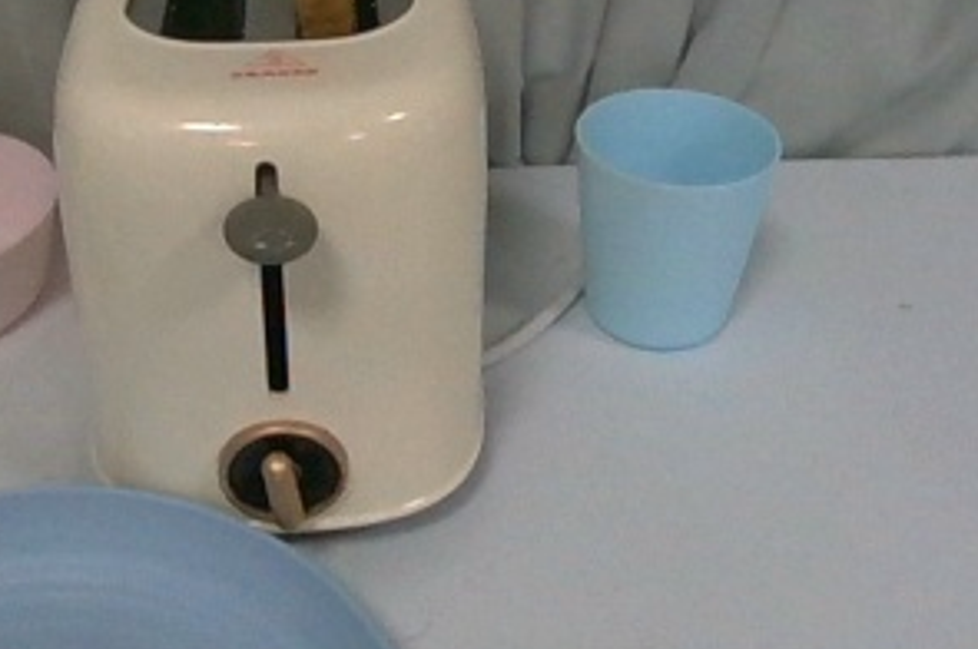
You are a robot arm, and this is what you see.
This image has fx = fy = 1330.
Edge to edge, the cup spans 0.066 m.
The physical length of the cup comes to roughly 0.103 m.
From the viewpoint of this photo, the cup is 0.469 m away.
